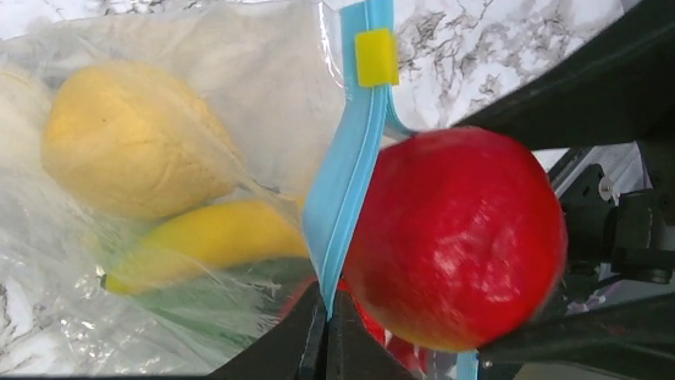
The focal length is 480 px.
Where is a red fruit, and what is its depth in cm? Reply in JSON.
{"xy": [457, 257], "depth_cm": 12.7}
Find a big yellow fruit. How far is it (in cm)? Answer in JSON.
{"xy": [137, 147], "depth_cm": 22.4}
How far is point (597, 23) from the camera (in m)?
0.577
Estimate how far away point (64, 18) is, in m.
0.284
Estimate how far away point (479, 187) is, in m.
0.130
